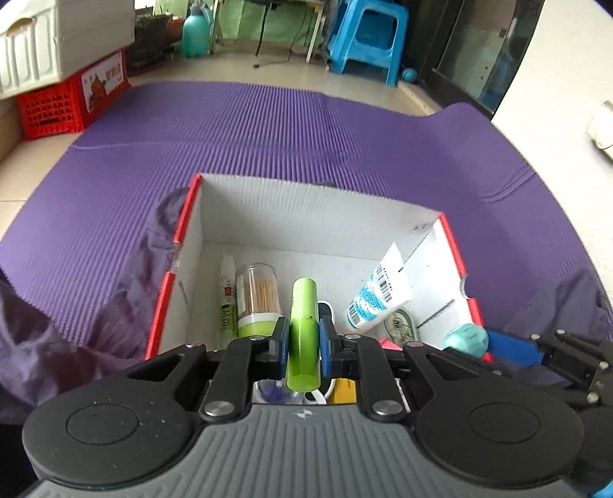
Q: How far is the purple mat located at x=307, y=134 from me, looking through this camera (inches)? Format: JSON
A: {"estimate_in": 24.7}
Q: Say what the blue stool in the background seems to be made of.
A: Plastic
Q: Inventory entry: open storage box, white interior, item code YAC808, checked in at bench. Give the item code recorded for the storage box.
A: YAC808
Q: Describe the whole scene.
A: A black gripper holds a bright green cylindrical object above an open white box with red edges, which contains several small items. The box sits on a purple surface. A blue stool, a red basket and a tiled floor are visible in the background.
Q: Distance, the lime-green cylinder located at x=304, y=333 to the toothpick jar located at x=258, y=294 (inches)? Format: JSON
A: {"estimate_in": 6.1}
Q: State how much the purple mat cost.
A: Can't tell from the photo
Q: Where along the depth axis is the white tube located at x=376, y=294, counting from the camera (inches)? Format: JSON
A: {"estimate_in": 10.1}
Q: How far does the toothpick jar located at x=258, y=294 lie from the point of view of this shot (inches)? Format: JSON
A: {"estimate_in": 11.0}
